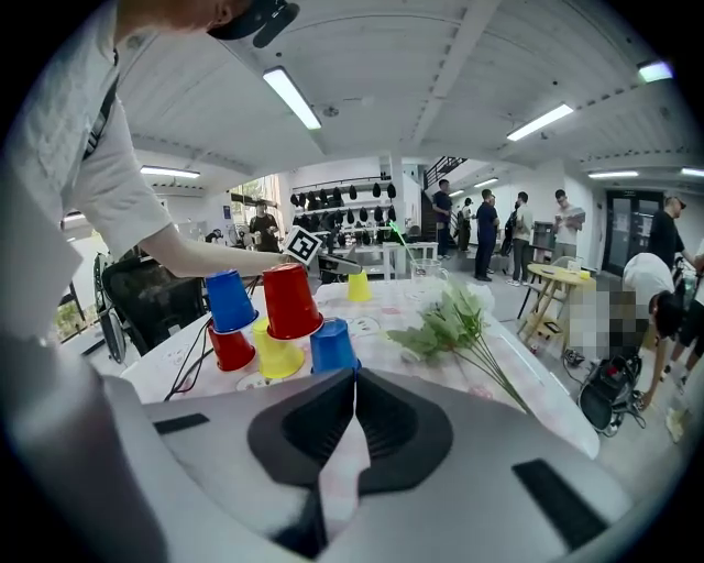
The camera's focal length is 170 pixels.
Q1. i need the depth for point (367, 216)
[feet] Answer in a sentence.
A1. Measured from the camera, point (367, 216) is 9.7 feet away.

Q2. Can you tell me which is farther away, point (402, 337) or point (395, 210)? Answer in a sentence.
A2. Of point (402, 337) and point (395, 210), the camera is farther from point (395, 210).

Q3. If I'm looking through this camera, how far away is point (441, 198)? [feet] Answer in a sentence.
A3. In this image, the depth of point (441, 198) is roughly 10.2 feet.

Q4. distance camera point (494, 321)
[feet] Answer in a sentence.
A4. From the viewpoint of this photo, point (494, 321) is 0.9 feet away.

